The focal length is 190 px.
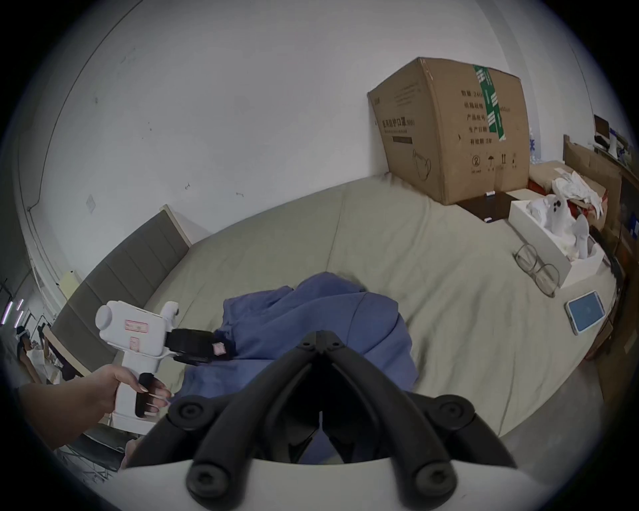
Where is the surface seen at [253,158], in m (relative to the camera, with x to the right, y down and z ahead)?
(-0.386, -0.573, 0.976)

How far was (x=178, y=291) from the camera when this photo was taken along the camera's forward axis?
681 millimetres

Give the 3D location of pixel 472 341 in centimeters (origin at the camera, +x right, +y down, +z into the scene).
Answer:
(24.0, 13.4, 21.2)

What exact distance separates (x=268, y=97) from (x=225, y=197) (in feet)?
2.207

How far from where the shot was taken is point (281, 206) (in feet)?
3.555

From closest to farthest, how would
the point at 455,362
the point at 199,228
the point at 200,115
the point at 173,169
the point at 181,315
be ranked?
1. the point at 455,362
2. the point at 181,315
3. the point at 200,115
4. the point at 173,169
5. the point at 199,228

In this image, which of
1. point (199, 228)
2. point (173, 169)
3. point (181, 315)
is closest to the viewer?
point (181, 315)

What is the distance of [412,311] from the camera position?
0.987 ft

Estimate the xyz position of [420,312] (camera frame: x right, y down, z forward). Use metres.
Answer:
(0.178, 0.099, 0.293)

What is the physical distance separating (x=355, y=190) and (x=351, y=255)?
21.01 inches

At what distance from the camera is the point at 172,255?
104.2 cm

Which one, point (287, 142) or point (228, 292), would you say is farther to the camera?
point (287, 142)

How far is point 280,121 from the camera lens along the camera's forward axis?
2.835 feet

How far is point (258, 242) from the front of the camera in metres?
0.764

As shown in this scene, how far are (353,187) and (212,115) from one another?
0.946 metres

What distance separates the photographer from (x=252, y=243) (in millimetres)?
783

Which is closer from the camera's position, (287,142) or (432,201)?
(432,201)

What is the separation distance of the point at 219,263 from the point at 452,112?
3.325 ft

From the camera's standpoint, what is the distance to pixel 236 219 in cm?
119.4

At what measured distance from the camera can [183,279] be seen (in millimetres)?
768

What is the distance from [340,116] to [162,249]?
1364mm

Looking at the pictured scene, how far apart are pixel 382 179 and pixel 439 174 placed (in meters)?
0.450

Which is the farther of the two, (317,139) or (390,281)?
(317,139)
